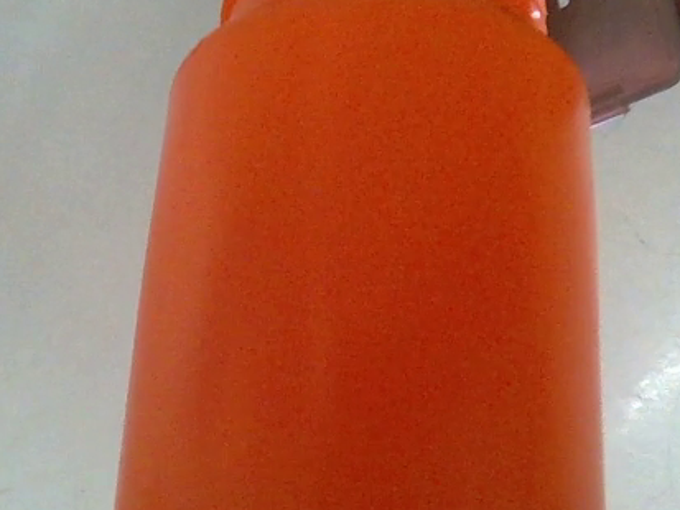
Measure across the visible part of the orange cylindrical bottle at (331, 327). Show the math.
True span ~ 4.9 cm
Edge pixels: (139, 327), (596, 327)
Span in the image = 596 - 139 = 457 px
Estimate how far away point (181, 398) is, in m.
0.061
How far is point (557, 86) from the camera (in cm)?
7.0
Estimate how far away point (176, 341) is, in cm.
6.3
